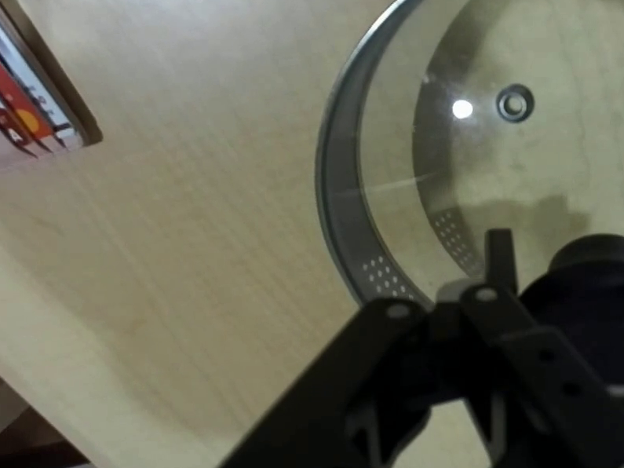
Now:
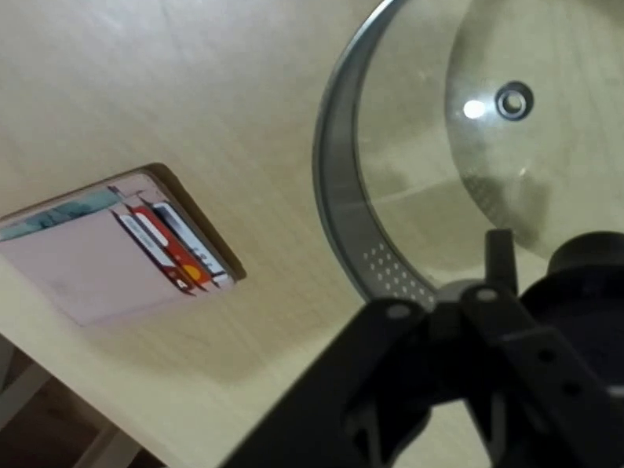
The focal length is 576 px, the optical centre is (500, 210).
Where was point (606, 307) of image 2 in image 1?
moved
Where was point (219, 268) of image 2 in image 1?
[71, 123]
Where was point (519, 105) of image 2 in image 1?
moved
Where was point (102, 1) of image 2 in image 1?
out of view
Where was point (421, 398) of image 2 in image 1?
on the gripper
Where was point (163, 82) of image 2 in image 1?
out of view
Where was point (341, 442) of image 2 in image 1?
on the gripper
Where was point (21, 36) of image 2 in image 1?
out of view
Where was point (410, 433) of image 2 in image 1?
on the gripper
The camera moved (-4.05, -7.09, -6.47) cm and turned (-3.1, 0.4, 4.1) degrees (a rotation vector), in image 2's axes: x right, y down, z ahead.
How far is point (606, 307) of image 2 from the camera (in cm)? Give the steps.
Same point in image 1: it moved, so can't triangulate
Estimated depth ≈ 14.7 cm
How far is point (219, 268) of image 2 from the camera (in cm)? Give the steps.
Same point in image 1: (71, 123)
Lens distortion: small
Without the rotation = (71, 123) rotated by (3.1, -0.4, -4.1) degrees = (55, 122)
Shift in x = 55 − 219 = -164 px
Pixels from centre = 55 − 500 = -445 px
Depth = (focal length × move right − pixels from centre × move ahead) ÷ shift = (576 × (-4.05) − (-445) × (-6.47)) ÷ (-164) = (-2332.8 − 2879.15) ÷ (-164) = -5211.95 ÷ (-164) = 31.8 cm
